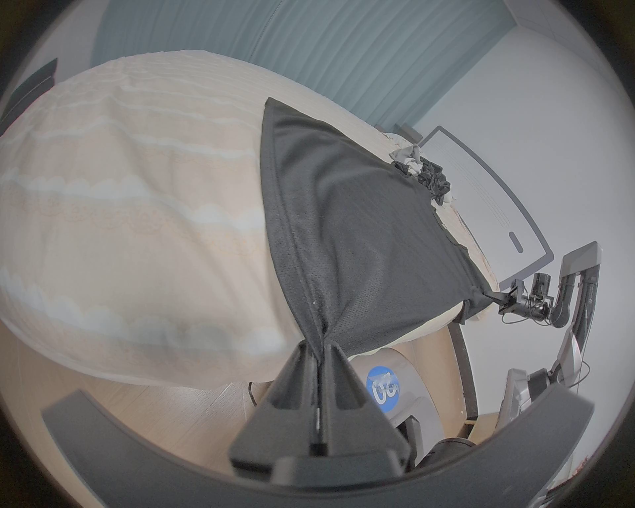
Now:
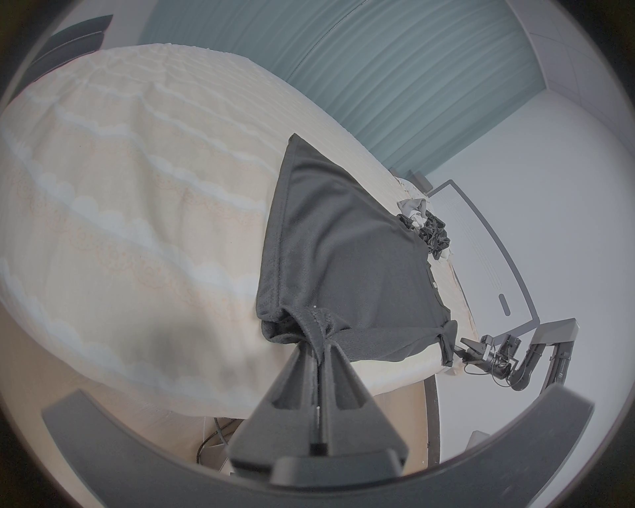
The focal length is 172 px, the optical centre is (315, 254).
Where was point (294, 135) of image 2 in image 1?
[269, 99]
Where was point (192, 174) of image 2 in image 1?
[176, 140]
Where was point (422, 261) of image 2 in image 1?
[426, 204]
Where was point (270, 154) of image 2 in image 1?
[249, 117]
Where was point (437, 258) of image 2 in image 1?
[440, 203]
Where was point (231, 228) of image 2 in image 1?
[224, 175]
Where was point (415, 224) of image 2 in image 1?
[411, 171]
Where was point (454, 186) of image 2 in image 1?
[444, 131]
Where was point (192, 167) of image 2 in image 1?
[175, 135]
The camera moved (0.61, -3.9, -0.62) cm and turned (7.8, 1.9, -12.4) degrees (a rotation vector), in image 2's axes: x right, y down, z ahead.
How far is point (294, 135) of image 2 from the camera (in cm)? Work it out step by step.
Same point in image 1: (269, 99)
Lens distortion: too large to triangulate
Estimated depth ≈ 29.5 cm
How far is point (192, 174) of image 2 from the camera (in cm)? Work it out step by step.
Same point in image 1: (176, 140)
Lens distortion: too large to triangulate
Estimated depth ≈ 12.6 cm
